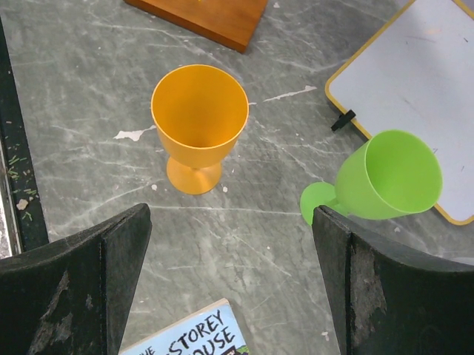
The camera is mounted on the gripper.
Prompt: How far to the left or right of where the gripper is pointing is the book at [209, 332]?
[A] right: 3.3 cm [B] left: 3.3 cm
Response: B

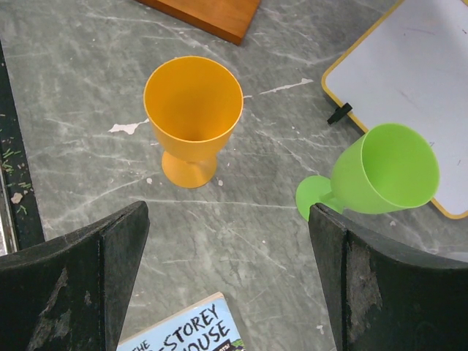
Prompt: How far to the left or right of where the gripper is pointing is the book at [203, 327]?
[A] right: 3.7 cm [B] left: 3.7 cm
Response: B

